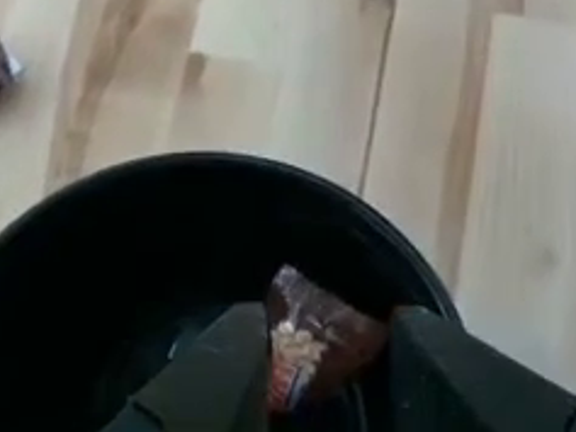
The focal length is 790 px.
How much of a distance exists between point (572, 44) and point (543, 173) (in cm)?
6.3

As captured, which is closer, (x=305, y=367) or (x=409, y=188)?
(x=305, y=367)

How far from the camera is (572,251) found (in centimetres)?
32.6

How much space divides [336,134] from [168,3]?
0.100m

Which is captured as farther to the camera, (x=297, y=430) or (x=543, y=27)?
(x=543, y=27)

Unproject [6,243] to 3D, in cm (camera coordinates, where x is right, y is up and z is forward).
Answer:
(-7.6, -0.7, 21.0)

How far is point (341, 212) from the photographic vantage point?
0.217 m

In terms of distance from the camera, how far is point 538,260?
1.068 feet

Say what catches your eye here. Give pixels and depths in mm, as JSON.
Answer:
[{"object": "small brown candy", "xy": [314, 340], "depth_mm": 249}]

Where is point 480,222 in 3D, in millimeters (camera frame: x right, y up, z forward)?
(79, -2, 330)

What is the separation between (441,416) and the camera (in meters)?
0.085

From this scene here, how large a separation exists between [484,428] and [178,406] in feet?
0.093

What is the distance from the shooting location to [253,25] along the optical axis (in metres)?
0.357

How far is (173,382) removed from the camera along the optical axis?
0.261 feet

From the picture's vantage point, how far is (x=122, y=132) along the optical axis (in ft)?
1.126

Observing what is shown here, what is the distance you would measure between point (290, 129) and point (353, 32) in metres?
0.055

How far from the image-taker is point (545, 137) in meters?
0.340

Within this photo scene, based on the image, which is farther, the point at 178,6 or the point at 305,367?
the point at 178,6
